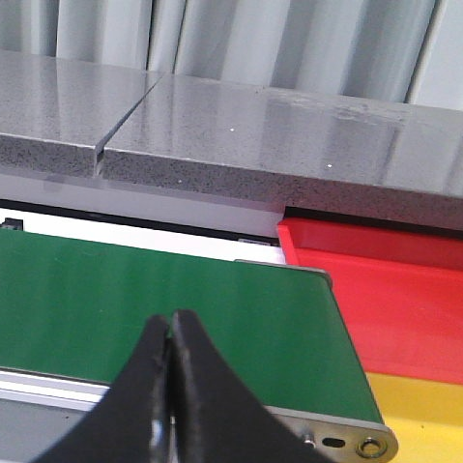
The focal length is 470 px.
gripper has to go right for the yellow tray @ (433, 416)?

yes

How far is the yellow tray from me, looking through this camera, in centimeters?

34.3 cm

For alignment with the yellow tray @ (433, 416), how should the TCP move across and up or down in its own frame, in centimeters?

right: 18.6 cm, down: 18.0 cm

